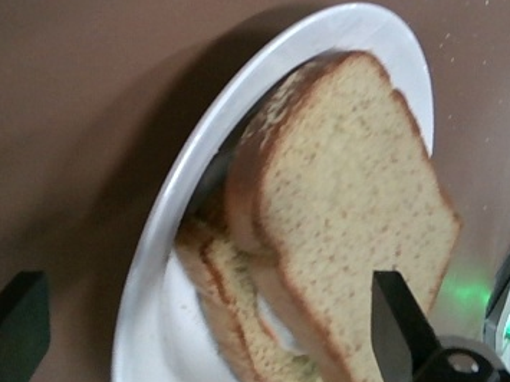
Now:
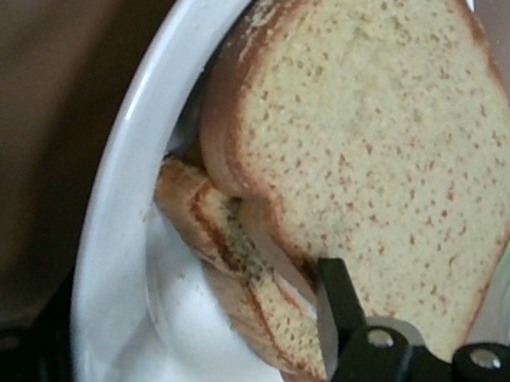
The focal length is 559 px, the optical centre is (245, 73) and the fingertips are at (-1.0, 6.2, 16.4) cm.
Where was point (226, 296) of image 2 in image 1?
[217, 325]
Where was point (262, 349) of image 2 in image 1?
[241, 372]
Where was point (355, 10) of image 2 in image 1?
[336, 112]
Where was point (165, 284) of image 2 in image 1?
[172, 312]
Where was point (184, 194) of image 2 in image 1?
[196, 242]
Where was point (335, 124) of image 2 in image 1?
[321, 195]
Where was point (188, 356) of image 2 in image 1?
[183, 372]
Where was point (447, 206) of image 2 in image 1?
[396, 261]
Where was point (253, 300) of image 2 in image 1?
[239, 330]
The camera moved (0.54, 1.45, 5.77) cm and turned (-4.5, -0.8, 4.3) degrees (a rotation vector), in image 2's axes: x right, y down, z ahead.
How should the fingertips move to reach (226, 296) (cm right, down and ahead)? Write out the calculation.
Same point in image 1: (217, 325)
Lens distortion: small
With the camera's turn undone = (217, 325) rotated by (4.5, 0.8, -4.3) degrees = (242, 275)
Shift in y = 275 - 296 = -21 px
Pixels from centre = 275 - 73 = 202 px
Depth = (focal length × move down - pixels from centre × move ahead) / shift = (559 × 1.45 - 202 × 5.77) / (-21) = (810.55 - 1165.54) / (-21) = -354.99 / (-21) = 16.9 cm
Right of the camera = (x - centre x) × depth / focal length = (226 - 245) × 16.9 / 559 = -0.6 cm
Down from the camera = (y - centre y) × depth / focal length = (296 - 73) × 16.9 / 559 = 6.7 cm
Offset = (right, down, depth) - fingertips = (-0.6, 6.7, 16.9) - (-1.0, 6.2, 16.4) = (0.4, 0.5, 0.5) cm
Is that point where the fingertips would close? maybe
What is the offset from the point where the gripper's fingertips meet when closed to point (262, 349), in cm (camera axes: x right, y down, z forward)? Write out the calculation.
Same point in image 1: (241, 372)
Lens distortion: small
With the camera's turn undone = (241, 372) rotated by (4.5, 0.8, -4.3) degrees = (269, 317)
Shift in y = 317 - 349 = -32 px
Pixels from centre = 317 - 73 = 244 px
Depth = (focal length × move down - pixels from centre × move ahead) / shift = (559 × 1.45 - 244 × 5.77) / (-32) = (810.55 - 1407.88) / (-32) = -597.33 / (-32) = 18.7 cm
Right of the camera = (x - centre x) × depth / focal length = (262 - 245) × 18.7 / 559 = 0.6 cm
Down from the camera = (y - centre y) × depth / focal length = (349 - 73) × 18.7 / 559 = 9.2 cm
Offset = (right, down, depth) - fingertips = (0.6, 9.2, 18.7) - (-1.0, 6.2, 16.4) = (1.6, 3.0, 2.3) cm
Is that point where the fingertips would close? no
